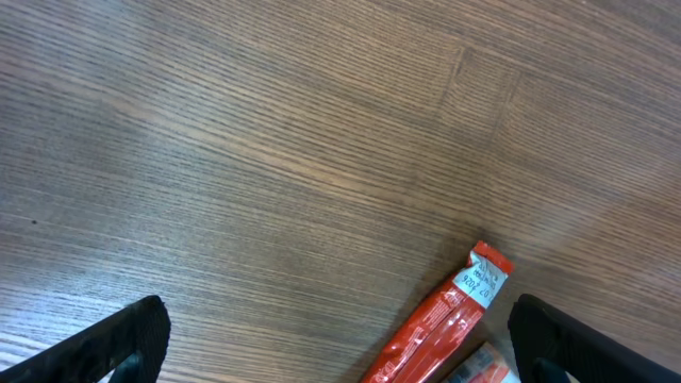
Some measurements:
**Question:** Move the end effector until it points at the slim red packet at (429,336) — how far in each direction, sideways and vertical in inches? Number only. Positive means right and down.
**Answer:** 2.0, 3.5

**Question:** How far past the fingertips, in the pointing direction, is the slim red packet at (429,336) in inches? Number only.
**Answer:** 2.8

